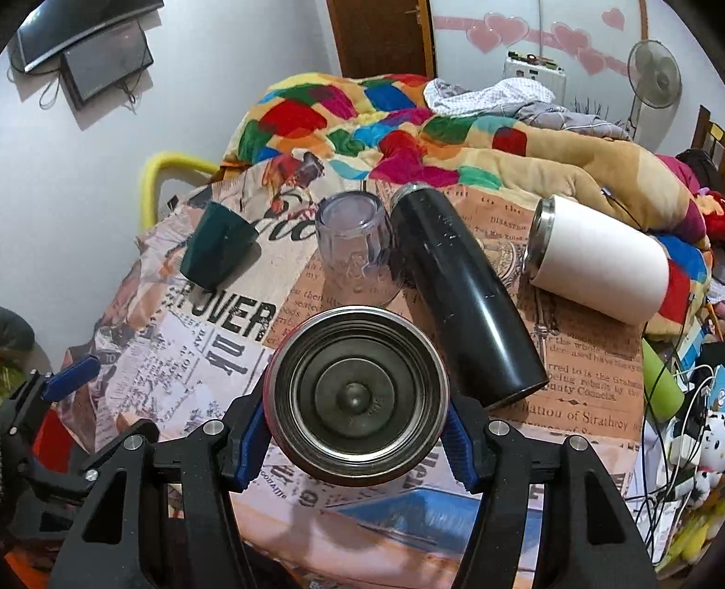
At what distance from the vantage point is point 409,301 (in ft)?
0.822

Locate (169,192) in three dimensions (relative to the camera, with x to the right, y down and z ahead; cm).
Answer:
(-91.8, -49.5, 108.8)

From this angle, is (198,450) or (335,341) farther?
(335,341)

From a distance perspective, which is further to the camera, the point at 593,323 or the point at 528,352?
the point at 593,323

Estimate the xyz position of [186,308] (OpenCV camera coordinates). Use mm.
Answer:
(-208, 16, 296)

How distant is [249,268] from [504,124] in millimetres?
630

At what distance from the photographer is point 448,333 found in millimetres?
181

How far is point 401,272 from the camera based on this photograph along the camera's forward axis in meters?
0.255

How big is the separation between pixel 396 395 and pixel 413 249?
0.158 meters

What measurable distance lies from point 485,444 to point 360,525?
0.149 meters

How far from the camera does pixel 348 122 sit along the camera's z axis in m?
0.678

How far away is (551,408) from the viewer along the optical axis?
0.569 ft

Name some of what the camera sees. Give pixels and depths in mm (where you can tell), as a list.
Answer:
- white flask (599,262)
- black flask (464,295): 180 mm

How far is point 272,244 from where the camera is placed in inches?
12.96

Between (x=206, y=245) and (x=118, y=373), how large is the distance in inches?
9.94

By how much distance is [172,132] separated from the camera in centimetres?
98.7

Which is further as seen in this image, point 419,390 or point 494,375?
point 494,375

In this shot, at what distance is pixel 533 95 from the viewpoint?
565 mm
